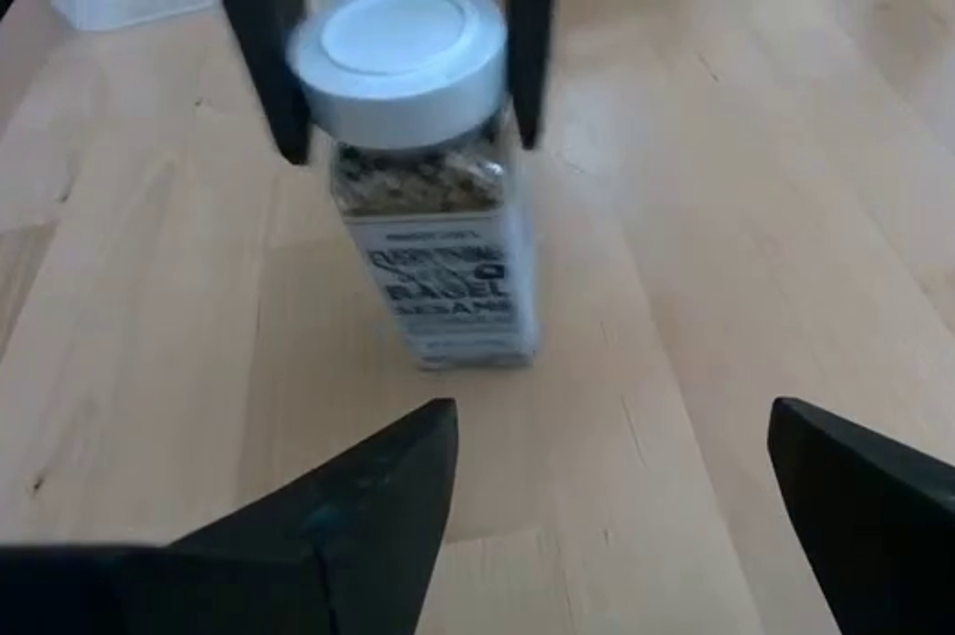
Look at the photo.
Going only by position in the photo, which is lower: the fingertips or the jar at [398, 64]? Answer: In the photo, the fingertips appear lower than the jar at [398, 64].
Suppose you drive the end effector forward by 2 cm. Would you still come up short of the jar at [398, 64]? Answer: yes
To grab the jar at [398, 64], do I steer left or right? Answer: Left, that's it.
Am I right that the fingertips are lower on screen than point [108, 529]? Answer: No.
